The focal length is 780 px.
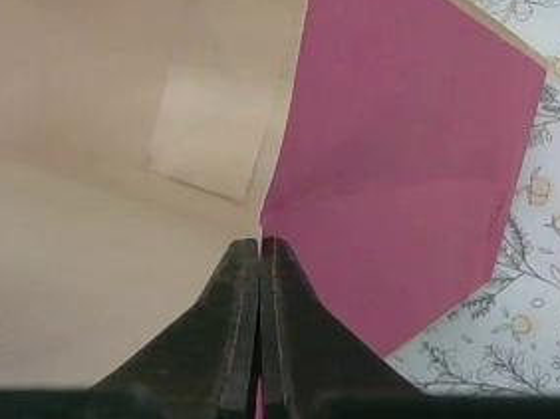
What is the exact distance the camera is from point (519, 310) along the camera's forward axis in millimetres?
396

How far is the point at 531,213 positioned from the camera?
39.2cm

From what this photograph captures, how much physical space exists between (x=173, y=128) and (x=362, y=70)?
9.31 inches

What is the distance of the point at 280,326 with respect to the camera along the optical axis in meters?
0.10

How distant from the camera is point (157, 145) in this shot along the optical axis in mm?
389

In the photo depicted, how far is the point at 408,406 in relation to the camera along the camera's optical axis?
3.5 cm

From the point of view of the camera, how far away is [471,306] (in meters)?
0.40

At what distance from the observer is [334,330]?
10.0cm

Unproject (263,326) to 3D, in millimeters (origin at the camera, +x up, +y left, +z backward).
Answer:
(-15, 2, -104)

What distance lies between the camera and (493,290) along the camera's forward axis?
0.40 meters

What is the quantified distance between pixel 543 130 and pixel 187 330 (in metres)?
0.33

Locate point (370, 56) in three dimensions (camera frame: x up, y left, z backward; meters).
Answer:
(0.032, -0.019, -0.163)

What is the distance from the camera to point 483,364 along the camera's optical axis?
1.323 feet

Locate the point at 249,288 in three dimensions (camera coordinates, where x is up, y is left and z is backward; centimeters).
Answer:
(-1.2, 0.5, -11.7)
